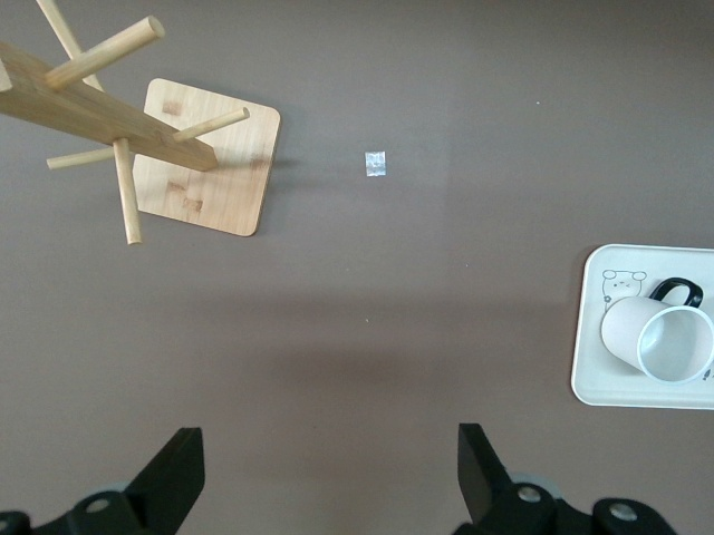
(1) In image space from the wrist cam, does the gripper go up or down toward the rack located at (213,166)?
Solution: Up
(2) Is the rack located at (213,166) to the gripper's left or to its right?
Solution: Left
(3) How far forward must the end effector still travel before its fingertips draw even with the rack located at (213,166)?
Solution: 0.379m
